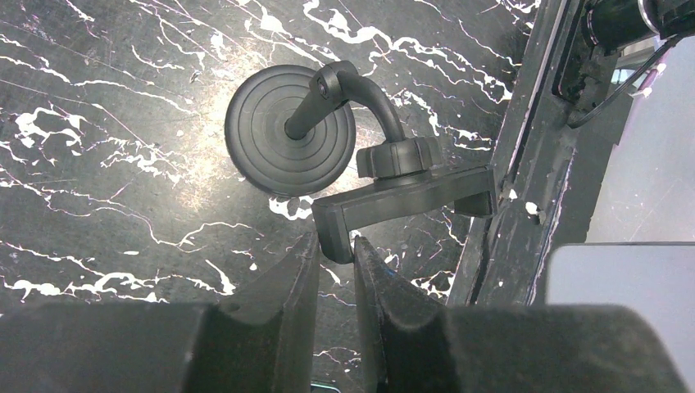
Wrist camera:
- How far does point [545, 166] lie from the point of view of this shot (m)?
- approx. 0.398 m
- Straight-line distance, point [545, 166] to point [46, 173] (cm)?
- approx. 47.1 cm
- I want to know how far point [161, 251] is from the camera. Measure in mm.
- approx. 285 mm
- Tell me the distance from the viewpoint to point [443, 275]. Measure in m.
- approx. 0.361 m
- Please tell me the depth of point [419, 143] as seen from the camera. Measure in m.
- approx. 0.147 m
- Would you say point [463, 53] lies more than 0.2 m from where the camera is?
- yep
